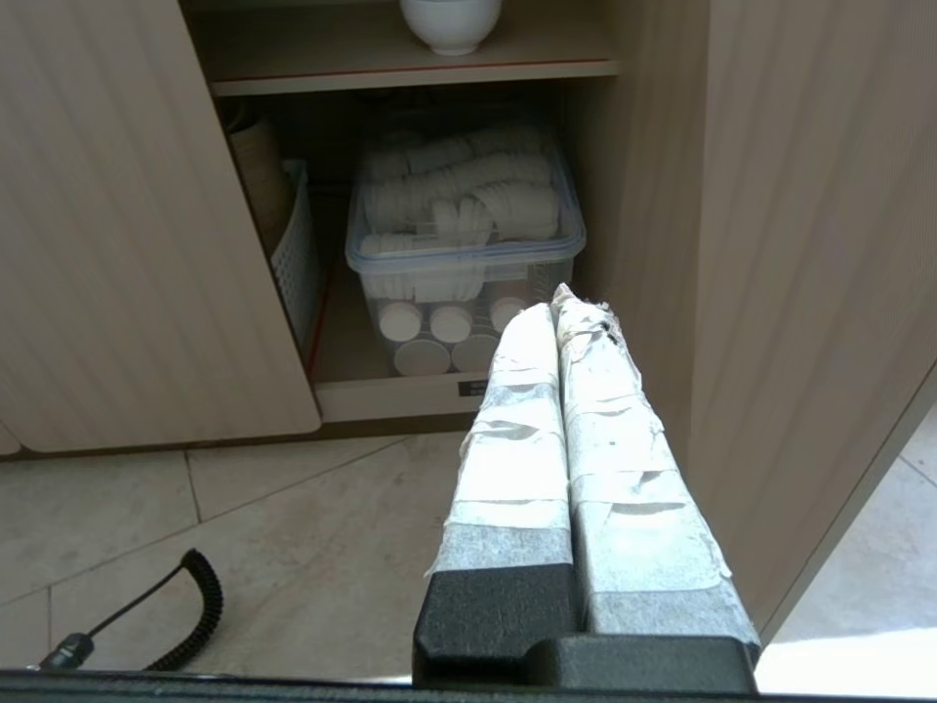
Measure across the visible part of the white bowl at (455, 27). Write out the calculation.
True span ≈ 9.0 cm
Edges: (410, 27), (493, 27)
Apparent span = 493 - 410 = 83 px
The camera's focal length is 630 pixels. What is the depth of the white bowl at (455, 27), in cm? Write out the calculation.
Depth = focal length × true span / apparent span = 630 × 9.0 / 83 = 68.3 cm
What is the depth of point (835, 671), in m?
0.705
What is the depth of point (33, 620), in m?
0.760
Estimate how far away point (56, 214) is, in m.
0.621
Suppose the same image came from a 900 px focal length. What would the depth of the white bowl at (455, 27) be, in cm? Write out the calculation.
Depth = focal length × true span / apparent span = 900 × 9.0 / 83 = 97.6 cm
